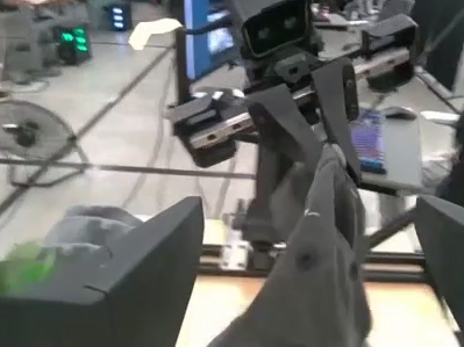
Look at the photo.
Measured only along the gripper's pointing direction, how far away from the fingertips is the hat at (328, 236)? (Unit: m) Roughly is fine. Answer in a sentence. The forward offset of the hat at (328, 236) from the gripper's fingertips along the gripper's pointing direction is 0.06 m.
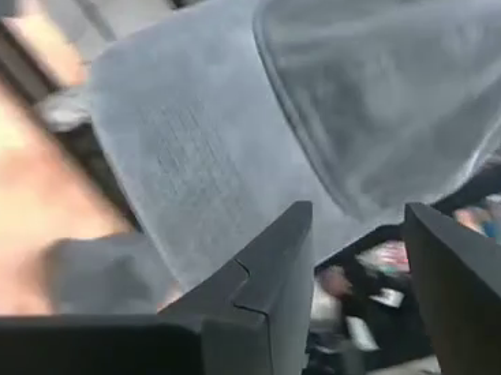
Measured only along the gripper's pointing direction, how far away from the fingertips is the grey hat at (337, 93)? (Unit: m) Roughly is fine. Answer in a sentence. The forward offset of the grey hat at (337, 93) from the gripper's fingertips along the gripper's pointing direction is 0.08 m.
